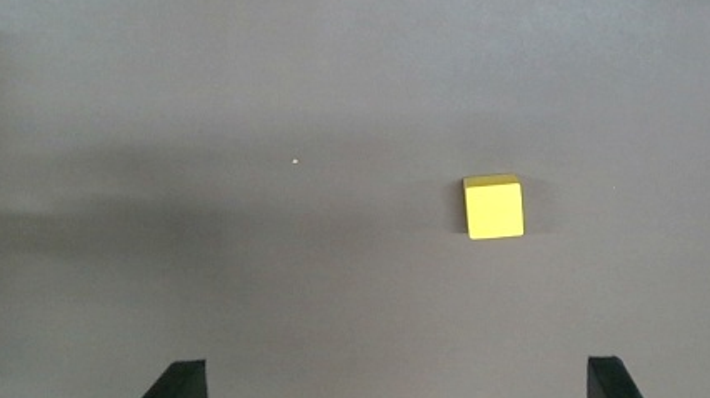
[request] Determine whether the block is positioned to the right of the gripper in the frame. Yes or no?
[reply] yes
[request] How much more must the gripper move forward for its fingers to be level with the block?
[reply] about 0.42 m
